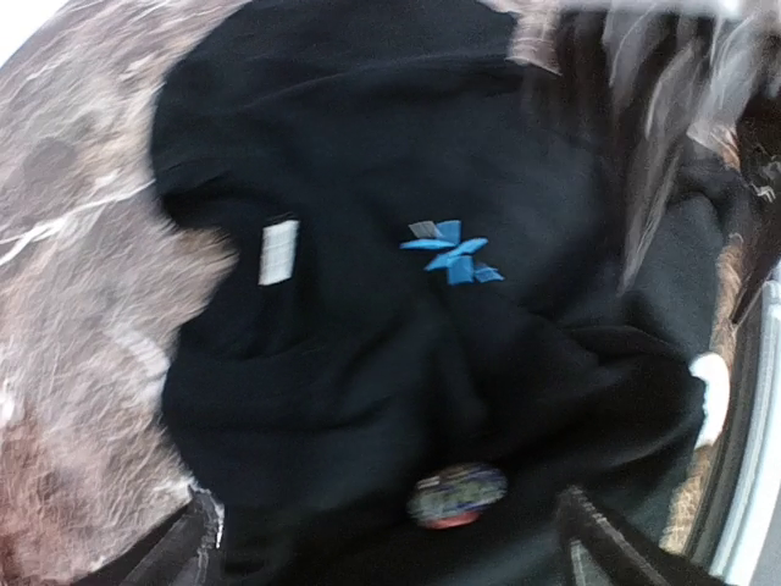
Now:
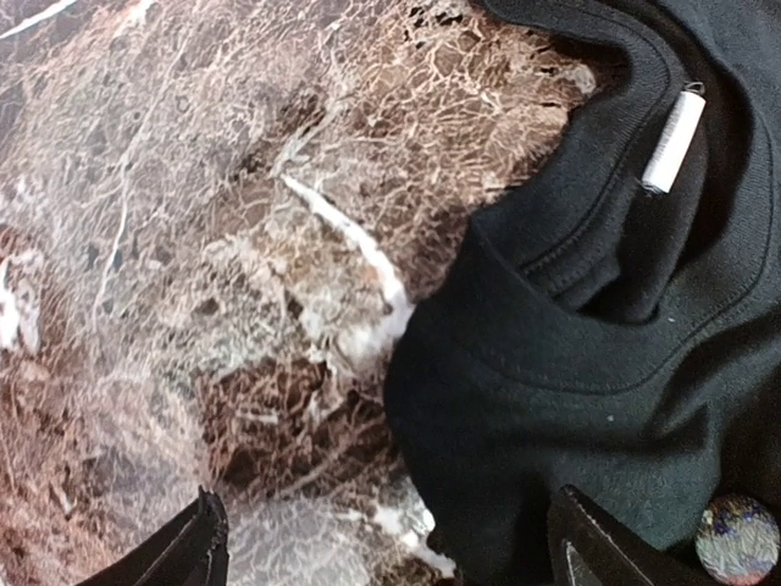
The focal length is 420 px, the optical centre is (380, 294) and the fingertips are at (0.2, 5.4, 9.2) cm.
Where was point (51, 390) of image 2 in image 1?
[28, 441]
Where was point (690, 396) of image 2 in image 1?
[349, 391]
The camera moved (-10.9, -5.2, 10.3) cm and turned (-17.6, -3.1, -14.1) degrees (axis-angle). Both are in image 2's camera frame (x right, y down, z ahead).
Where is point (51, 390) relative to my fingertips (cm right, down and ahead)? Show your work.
Same point in image 1: (28, 441)
Lens distortion: large, but it mostly cancels out here
With the camera's turn undone = (28, 441) rotated by (17.6, 3.1, 14.1) degrees = (65, 225)
Shift in y = 225 - 390 = -165 px
Pixels from centre = 225 - 294 = -69 px
Depth = (focal length × move down - pixels from centre × move ahead) / shift = (420 × (-5.2) - (-69) × 10.3) / (-165) = (-2184 - (-710.7)) / (-165) = -1473.3 / (-165) = 8.9 cm
Right of the camera ≈ -9.1 cm
Down from the camera ≈ 2.6 cm
From the fingertips = (right, down, depth) - fingertips = (-9.1, 2.6, 8.9) - (0.2, 5.4, 9.2) = (-9.3, -2.8, -0.3) cm
Would closing now pinch that exact spot? no
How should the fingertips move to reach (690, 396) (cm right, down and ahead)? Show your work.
Same point in image 1: (349, 391)
Lens distortion: too large to triangulate
Depth ≈ 10.2 cm
Right of the camera ≈ 9.6 cm
Down from the camera ≈ 3.1 cm
From the fingertips = (right, down, depth) - fingertips = (9.6, 3.1, 10.2) - (0.2, 5.4, 9.2) = (9.4, -2.3, 1.0) cm
Would closing now pinch that exact spot? no
